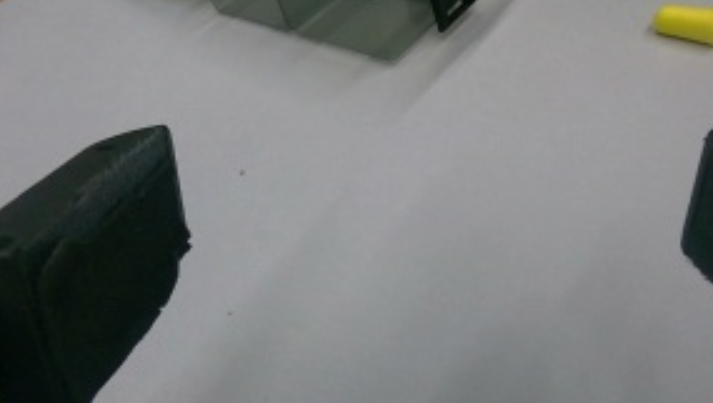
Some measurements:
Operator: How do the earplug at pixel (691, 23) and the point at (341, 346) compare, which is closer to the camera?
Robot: point at (341, 346)
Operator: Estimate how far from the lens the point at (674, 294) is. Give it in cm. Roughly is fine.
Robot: 14
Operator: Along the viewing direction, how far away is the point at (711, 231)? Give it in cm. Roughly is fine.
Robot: 8
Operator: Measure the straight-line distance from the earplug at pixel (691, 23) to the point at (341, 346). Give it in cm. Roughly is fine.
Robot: 17
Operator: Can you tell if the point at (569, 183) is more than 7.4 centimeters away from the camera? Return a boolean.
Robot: True
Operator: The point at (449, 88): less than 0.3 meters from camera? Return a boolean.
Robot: True
